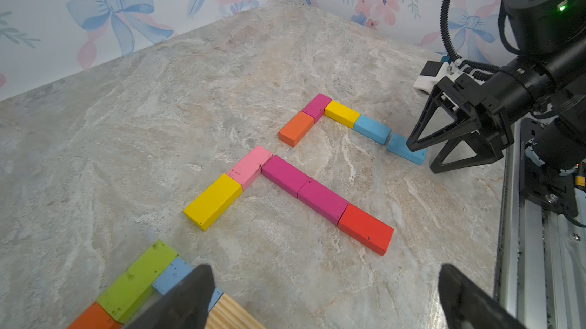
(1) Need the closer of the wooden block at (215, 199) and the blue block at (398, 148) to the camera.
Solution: the wooden block
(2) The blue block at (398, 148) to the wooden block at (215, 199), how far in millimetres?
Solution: 265 mm
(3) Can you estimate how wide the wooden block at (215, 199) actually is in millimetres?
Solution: 33 mm
